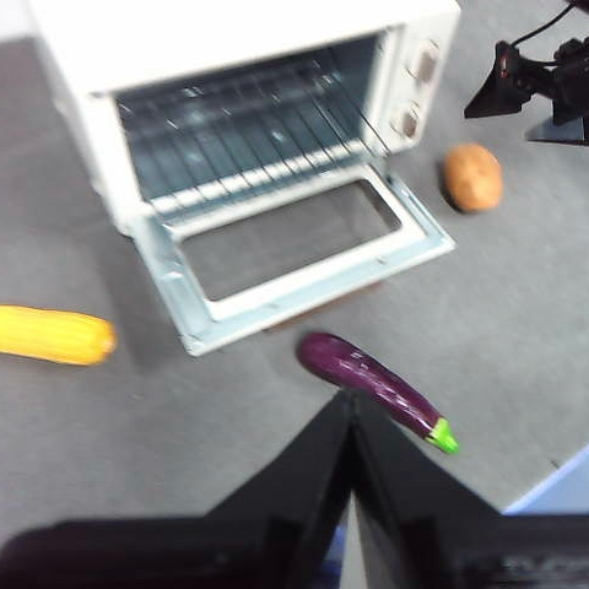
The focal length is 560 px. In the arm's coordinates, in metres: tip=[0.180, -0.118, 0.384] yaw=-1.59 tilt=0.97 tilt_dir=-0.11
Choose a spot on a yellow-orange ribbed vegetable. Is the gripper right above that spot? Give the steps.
Yellow-orange ribbed vegetable: at (31, 335)
Going straight down, the gripper lands: below the image
Offset right in the image ≈ -0.232 m
Offset up in the image ≈ 0.202 m
Image right, in the arm's axes = (cos(yaw), sin(yaw)) = (cos(-1.59), sin(-1.59)) = (-0.019, -1.000)
Image up, in the arm's axes = (-sin(yaw), cos(yaw)) = (1.000, -0.019)
Move = offset right * image right + offset up * image up = -0.232 * (-0.019, -1.000) + 0.202 * (1.000, -0.019) = (0.206, 0.228) m
Target = tip + move = (0.180, -0.118) + (0.206, 0.228) = (0.386, 0.110) m
Distance to move = sqrt(0.206^2 + 0.228^2) = 0.307 m
Lined up (within 0.02 m)? 0.307 >= 0.02, so no
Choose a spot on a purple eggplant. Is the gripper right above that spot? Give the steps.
Purple eggplant: at (372, 384)
Going straight down, the gripper lands: below the image
Offset right in the image ≈ 0.063 m
Offset up in the image ≈ 0.173 m
Image right, in the arm's axes = (cos(yaw), sin(yaw)) = (cos(-1.59), sin(-1.59)) = (-0.019, -1.000)
Image up, in the arm's axes = (-sin(yaw), cos(yaw)) = (1.000, -0.019)
Move = offset right * image right + offset up * image up = 0.063 * (-0.019, -1.000) + 0.173 * (1.000, -0.019) = (0.172, -0.066) m
Target = tip + move = (0.180, -0.118) + (0.172, -0.066) = (0.352, -0.184) m
Distance to move = sqrt(0.172^2 + (-0.066)^2) = 0.184 m
Lined up (within 0.02 m)? 0.184 >= 0.02, so no
